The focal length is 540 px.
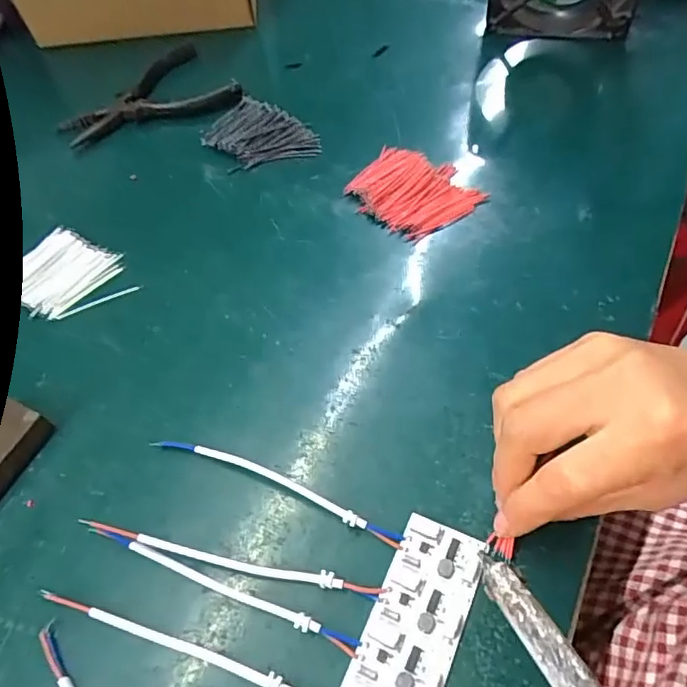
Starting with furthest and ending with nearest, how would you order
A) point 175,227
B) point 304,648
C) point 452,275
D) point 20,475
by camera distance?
point 175,227
point 452,275
point 20,475
point 304,648

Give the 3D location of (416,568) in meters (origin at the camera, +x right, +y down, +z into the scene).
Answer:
(0.033, 0.103, 0.248)

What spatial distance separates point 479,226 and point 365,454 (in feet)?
0.585

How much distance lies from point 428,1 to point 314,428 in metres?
0.453

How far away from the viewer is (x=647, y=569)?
1.085ft

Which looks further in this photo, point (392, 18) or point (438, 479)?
point (392, 18)

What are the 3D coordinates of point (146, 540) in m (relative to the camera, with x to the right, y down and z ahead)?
(-0.091, 0.091, 0.251)

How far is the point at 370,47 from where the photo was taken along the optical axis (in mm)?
486

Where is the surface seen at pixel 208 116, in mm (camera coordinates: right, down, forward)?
(-110, -185, 443)

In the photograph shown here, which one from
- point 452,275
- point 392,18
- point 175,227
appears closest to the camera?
point 452,275

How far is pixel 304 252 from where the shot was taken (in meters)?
0.364

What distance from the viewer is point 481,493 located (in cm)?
26.8

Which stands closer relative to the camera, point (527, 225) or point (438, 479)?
point (438, 479)

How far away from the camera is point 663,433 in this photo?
18.9cm

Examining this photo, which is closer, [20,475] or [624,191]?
[20,475]

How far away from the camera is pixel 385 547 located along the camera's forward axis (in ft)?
0.832

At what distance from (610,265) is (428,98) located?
0.716 feet

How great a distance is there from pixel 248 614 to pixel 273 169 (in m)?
0.302

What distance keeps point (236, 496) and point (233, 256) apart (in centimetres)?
16.7

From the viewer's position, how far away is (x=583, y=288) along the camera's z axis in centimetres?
33.0

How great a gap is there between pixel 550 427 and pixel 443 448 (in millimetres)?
72

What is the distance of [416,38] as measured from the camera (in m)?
0.493

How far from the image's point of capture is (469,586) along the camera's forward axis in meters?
0.240
